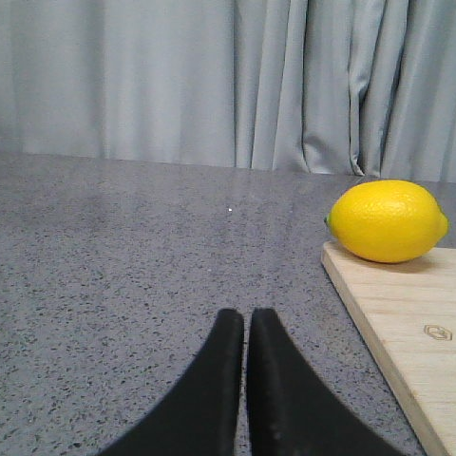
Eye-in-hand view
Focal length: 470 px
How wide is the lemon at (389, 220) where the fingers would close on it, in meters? 0.072m
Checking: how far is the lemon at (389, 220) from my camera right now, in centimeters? 34.6cm
